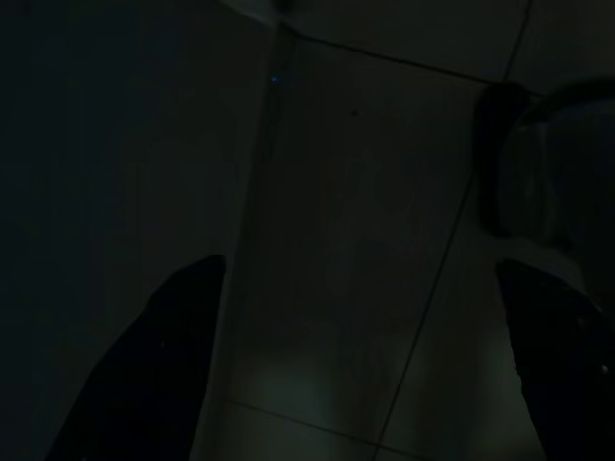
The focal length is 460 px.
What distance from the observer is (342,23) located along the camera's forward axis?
557 millimetres

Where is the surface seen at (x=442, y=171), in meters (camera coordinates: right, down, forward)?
(0.174, -0.077, 0.587)

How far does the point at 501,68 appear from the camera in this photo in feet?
1.767

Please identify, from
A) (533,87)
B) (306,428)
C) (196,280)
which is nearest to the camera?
(196,280)

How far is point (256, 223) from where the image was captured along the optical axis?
0.651 m

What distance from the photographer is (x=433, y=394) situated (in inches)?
26.70

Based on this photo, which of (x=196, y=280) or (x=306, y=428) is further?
(x=306, y=428)

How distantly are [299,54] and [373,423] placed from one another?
55.1cm

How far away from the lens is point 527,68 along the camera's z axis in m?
0.531

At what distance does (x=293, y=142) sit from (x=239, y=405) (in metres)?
0.435

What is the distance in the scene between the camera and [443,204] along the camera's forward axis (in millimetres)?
599

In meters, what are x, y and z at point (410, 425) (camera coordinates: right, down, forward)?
(0.157, 0.298, 0.701)

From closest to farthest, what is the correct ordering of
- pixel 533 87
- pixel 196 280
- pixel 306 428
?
pixel 196 280 < pixel 533 87 < pixel 306 428

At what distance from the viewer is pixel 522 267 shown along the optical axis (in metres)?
0.096

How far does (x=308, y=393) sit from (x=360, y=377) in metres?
0.088

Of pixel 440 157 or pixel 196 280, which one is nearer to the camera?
pixel 196 280

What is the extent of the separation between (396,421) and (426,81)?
1.632 ft

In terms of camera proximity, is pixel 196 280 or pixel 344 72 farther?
pixel 344 72

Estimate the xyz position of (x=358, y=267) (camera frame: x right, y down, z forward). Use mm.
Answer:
(71, 52, 645)

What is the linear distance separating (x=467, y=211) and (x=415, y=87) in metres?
0.174

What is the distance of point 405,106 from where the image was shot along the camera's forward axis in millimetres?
574

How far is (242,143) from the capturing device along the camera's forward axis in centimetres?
52.4

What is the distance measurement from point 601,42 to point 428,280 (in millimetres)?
357
